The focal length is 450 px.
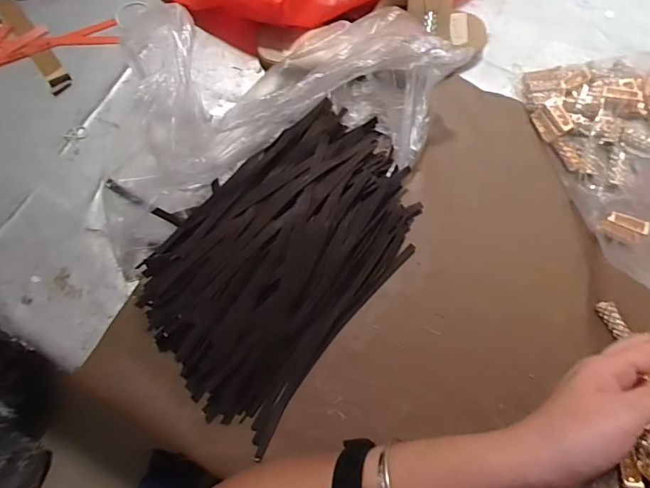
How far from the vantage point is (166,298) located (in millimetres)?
371

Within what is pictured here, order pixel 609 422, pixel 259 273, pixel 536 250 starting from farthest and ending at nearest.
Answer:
pixel 536 250 → pixel 259 273 → pixel 609 422

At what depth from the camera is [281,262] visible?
37.2 centimetres

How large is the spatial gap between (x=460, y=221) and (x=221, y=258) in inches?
9.30

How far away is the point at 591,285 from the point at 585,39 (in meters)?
0.29

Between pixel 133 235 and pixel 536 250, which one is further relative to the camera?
pixel 536 250

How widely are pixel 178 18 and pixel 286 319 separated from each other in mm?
257

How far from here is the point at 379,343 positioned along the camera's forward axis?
41.0 cm

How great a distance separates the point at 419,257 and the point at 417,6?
259 mm

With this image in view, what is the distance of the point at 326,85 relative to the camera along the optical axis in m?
0.38

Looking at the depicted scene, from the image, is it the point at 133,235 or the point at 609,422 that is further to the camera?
the point at 133,235

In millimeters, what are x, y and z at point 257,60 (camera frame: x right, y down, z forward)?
(-73, -200, 492)

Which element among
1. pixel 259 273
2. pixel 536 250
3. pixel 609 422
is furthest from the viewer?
pixel 536 250

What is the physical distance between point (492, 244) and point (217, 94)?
323 mm

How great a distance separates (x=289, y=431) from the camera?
382 millimetres

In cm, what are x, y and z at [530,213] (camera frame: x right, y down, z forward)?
(20.5, -3.0, 45.1)

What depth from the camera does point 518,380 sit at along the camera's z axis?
401 mm

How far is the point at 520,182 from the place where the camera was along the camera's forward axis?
18.18 inches

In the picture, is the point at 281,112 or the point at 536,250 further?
the point at 536,250

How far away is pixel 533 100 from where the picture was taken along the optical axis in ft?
1.55

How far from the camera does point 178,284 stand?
1.213ft

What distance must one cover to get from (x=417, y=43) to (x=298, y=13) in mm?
141

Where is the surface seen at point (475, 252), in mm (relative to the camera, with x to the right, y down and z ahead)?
(146, 9, 440)
